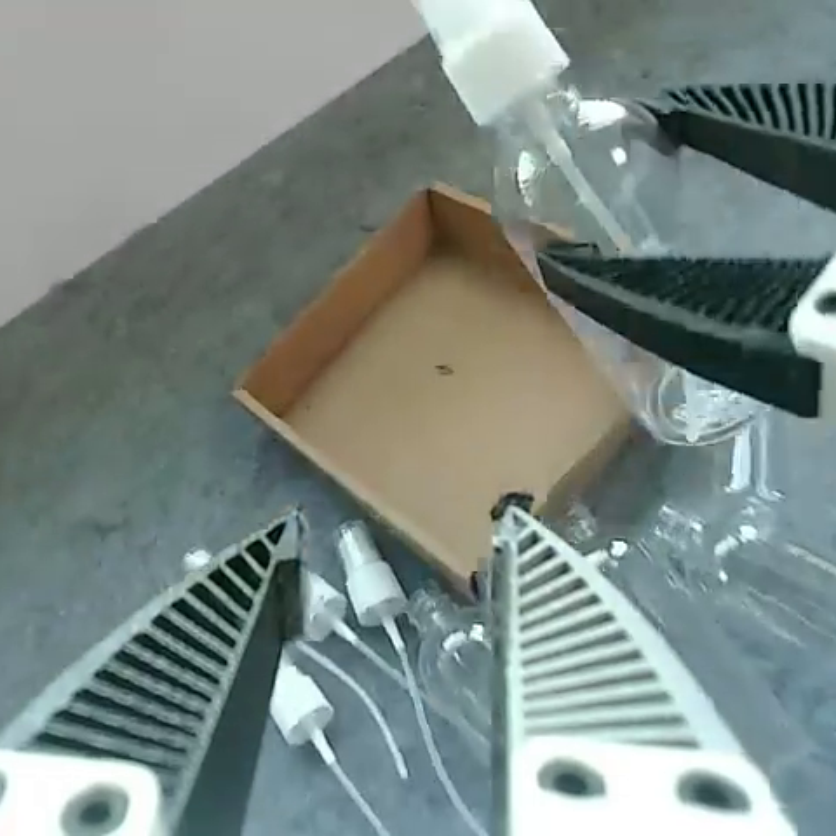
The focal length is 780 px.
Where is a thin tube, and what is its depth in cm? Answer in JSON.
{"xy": [399, 765], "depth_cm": 31.8}
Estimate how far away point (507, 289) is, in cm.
41.4
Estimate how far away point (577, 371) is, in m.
0.378
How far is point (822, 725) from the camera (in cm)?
28.0
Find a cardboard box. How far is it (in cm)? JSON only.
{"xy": [434, 384], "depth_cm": 40.0}
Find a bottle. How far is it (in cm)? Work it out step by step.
Pixel: (453, 652)
Edges: (443, 594), (465, 721)
Apparent size = sqrt((465 - 443)^2 + (721 - 594)^2) = 129 px
Actual size ≈ 5.1 cm
Distance = focal length * actual size / apparent size = 780 * 5.1 / 129 = 30.8 cm
